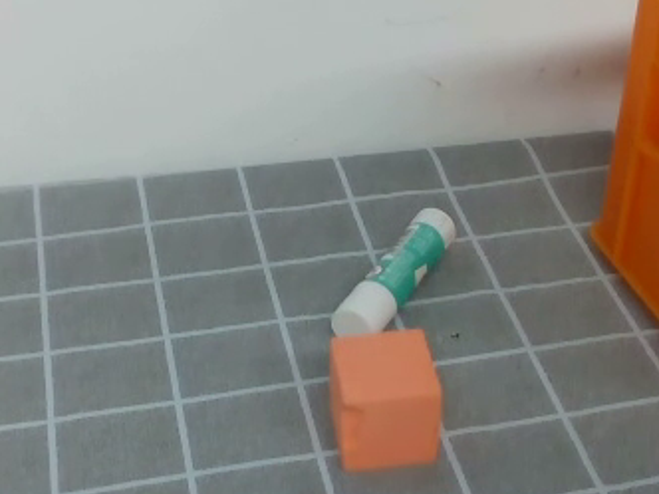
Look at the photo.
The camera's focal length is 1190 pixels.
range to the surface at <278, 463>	47.0 centimeters
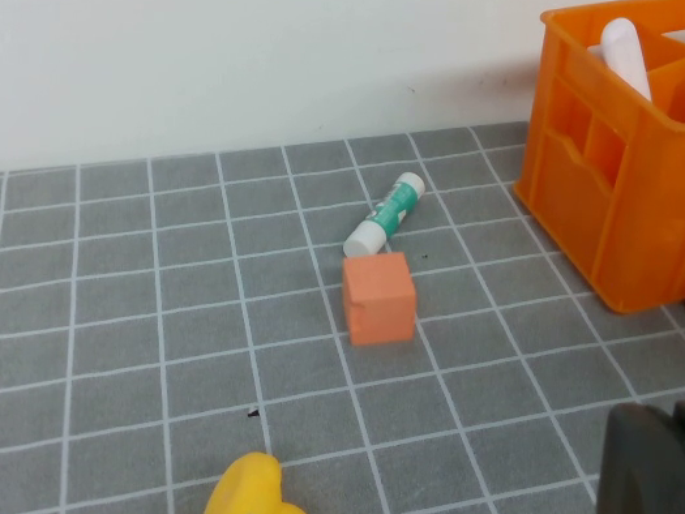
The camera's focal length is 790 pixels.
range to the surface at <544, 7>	60.4 centimeters
